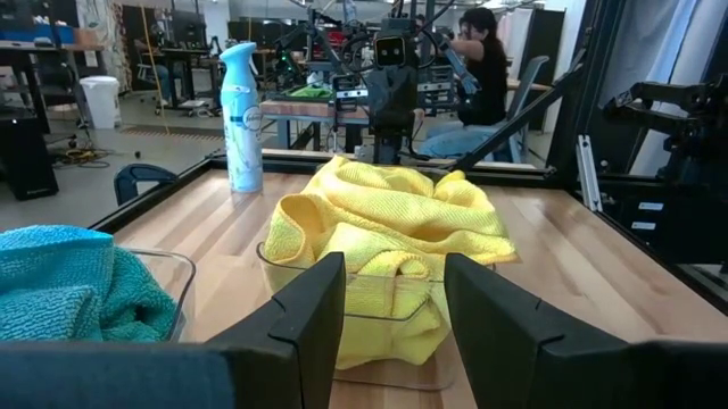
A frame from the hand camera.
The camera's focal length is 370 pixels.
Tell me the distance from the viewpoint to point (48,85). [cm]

Roughly 372.1 cm.

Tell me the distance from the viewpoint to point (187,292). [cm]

Roughly 21.7 cm.

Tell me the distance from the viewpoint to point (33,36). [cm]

Roughly 366.3 cm.

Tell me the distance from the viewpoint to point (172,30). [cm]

Roughly 479.6 cm.

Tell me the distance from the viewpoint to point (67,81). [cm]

Roughly 391.5 cm.

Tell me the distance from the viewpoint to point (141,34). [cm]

Roughly 474.4 cm.

